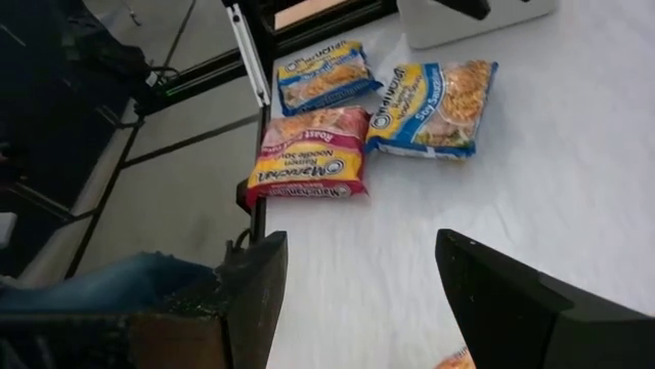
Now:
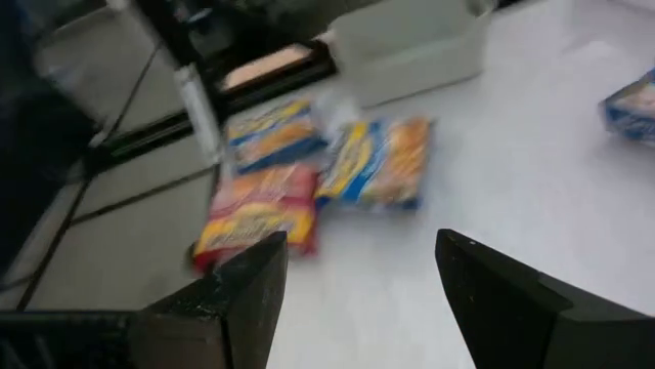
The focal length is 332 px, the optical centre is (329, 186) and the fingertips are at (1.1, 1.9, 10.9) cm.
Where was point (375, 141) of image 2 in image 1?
[430, 83]
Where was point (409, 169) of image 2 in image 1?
[467, 112]
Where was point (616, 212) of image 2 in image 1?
out of view
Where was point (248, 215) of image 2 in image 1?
[298, 153]
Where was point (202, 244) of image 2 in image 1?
[254, 179]
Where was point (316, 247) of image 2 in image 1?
[364, 187]
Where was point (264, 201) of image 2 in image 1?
[314, 140]
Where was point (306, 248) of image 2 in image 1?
[354, 189]
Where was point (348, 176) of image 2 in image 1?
[401, 119]
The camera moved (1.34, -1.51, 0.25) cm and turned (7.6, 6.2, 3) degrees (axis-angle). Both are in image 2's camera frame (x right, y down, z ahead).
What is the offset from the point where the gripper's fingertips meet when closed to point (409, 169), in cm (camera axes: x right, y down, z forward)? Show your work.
In image 1: (467, 112)
Lens distortion: small
Without the rotation = (467, 112) rotated by (-7.6, -6.2, -3) degrees = (421, 153)
Shift in y = 153 − 169 = -16 px
Pixels from centre = 153 − 186 = -33 px
Depth = (focal length × move down − pixels from centre × move ahead) ÷ shift = (332 × (-1.51) − (-33) × 0.25) ÷ (-16) = (-501.32 − (-8.25)) ÷ (-16) = -493.07 ÷ (-16) = 30.8 cm
Right of the camera = (x − centre x) × depth ÷ focal length = (409 − 329) × 30.8 ÷ 332 = 7.4 cm
Down from the camera = (y − centre y) × depth ÷ focal length = (169 − 186) × 30.8 ÷ 332 = -1.6 cm
From the fingertips = (right, down, depth) − fingertips = (7.4, -1.6, 30.8) − (1.1, 1.9, 10.9) = (6.3, -3.5, 19.9) cm
If I closed now, would that point be between the fingertips? no
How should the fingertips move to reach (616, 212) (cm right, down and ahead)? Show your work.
In image 1: out of view, so can't triangulate
Depth ≈ 26.1 cm
Right of the camera ≈ 22.9 cm
Down from the camera ≈ 2.1 cm
From the fingertips = (right, down, depth) − fingertips = (22.9, 2.1, 26.1) − (1.1, 1.9, 10.9) = (21.8, 0.2, 15.2) cm
If I closed now, would that point be between the fingertips? no
